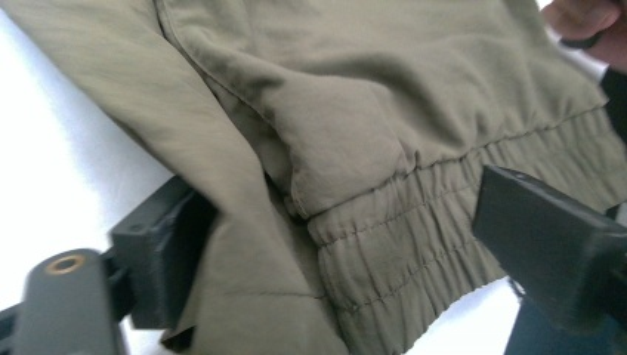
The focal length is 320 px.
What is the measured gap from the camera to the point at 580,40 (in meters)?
0.24

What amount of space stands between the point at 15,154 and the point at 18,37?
6.0 centimetres

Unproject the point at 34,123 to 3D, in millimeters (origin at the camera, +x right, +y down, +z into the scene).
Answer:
(-110, -21, 126)

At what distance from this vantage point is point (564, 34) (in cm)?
23.9

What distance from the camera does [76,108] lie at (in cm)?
13.4

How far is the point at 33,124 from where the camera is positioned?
0.13 metres

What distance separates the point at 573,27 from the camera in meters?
0.23

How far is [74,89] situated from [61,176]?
0.04m

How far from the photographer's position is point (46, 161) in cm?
12.0

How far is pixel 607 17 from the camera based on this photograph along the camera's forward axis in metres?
0.21

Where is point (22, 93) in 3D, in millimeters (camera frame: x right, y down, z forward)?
(-118, -34, 130)

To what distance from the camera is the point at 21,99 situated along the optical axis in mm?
129

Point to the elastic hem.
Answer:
(400,244)
